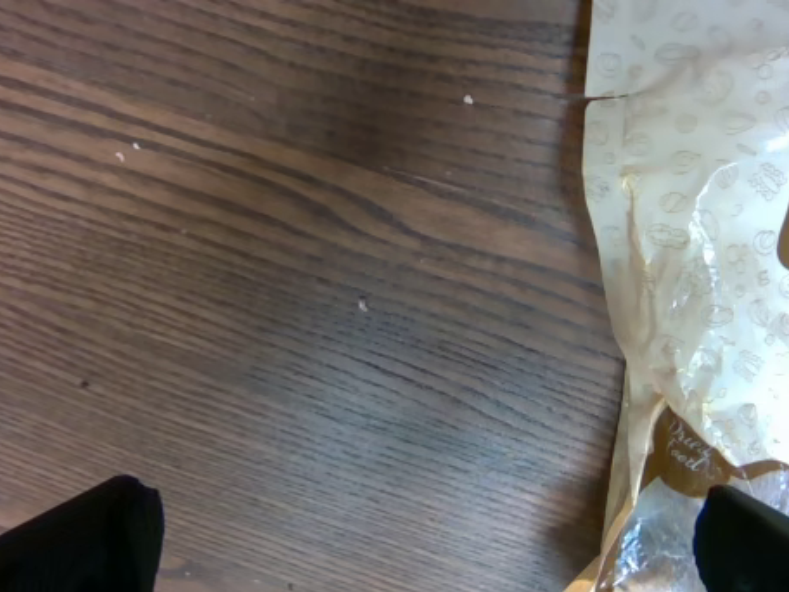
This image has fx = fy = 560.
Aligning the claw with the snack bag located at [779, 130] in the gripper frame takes 2.8 inches right and 2.2 inches up.
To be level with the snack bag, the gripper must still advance 1.7 inches.
